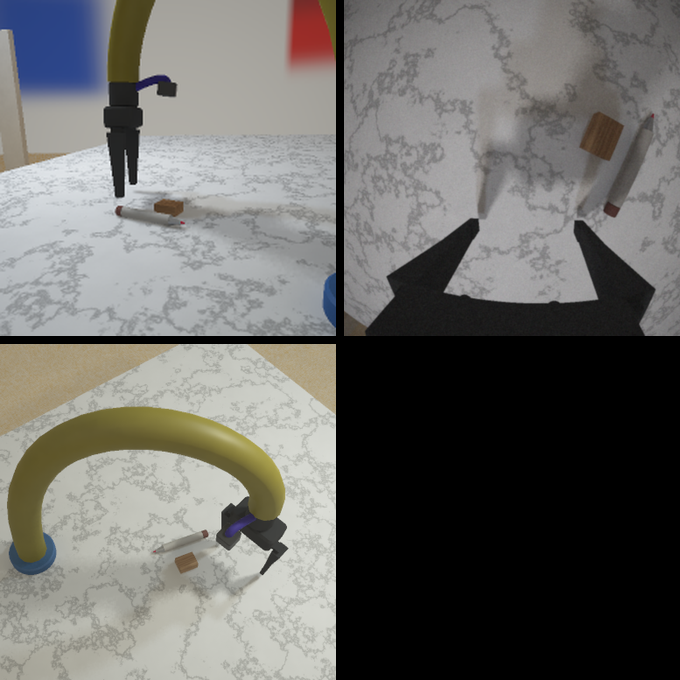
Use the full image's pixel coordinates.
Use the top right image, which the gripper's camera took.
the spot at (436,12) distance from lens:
17 centimeters
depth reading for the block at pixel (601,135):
16 centimeters
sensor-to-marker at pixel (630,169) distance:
16 centimeters
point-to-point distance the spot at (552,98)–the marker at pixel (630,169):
11 centimeters
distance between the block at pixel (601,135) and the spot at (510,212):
12 centimeters
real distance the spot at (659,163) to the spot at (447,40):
28 centimeters
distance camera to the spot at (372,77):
19 centimeters
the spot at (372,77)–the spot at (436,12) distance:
12 centimeters
